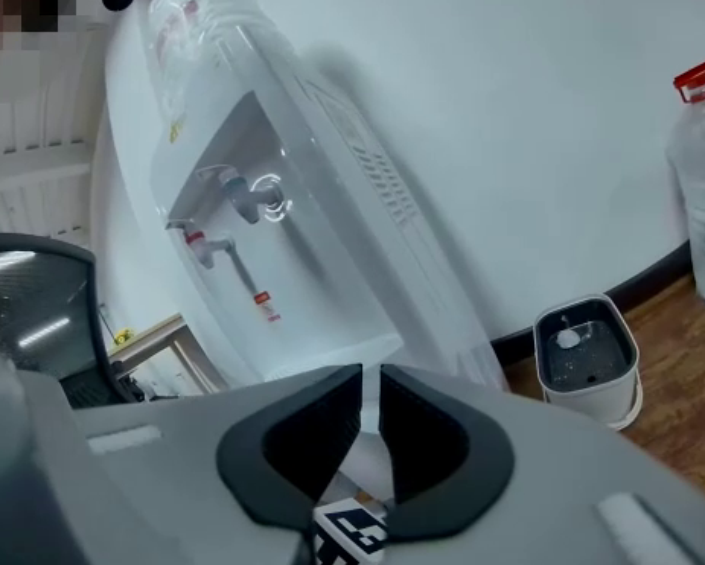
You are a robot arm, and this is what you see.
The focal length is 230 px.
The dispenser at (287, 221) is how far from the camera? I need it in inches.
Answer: 9.6
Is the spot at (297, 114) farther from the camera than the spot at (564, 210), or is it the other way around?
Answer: spot at (564, 210)
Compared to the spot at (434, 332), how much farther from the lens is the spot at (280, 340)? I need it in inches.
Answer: 5.0
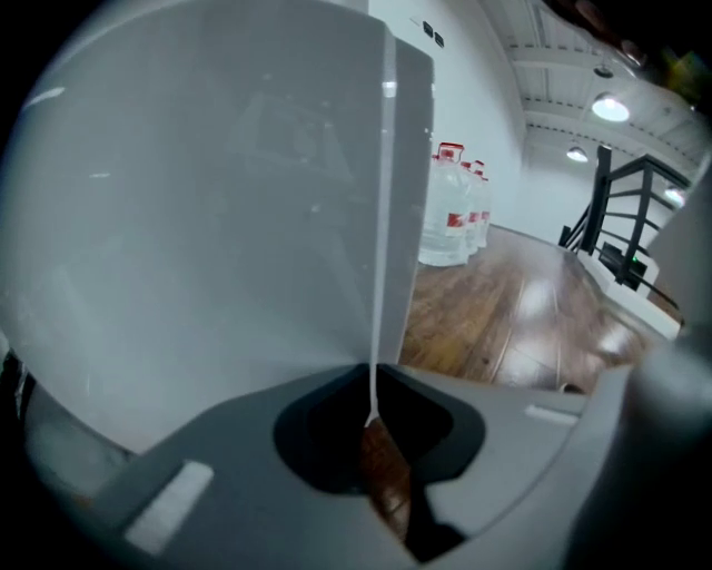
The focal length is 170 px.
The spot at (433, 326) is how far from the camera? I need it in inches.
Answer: 16.1
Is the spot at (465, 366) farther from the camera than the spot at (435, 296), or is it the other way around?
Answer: spot at (435, 296)
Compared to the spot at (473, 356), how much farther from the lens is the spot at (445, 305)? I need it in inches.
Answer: 6.5
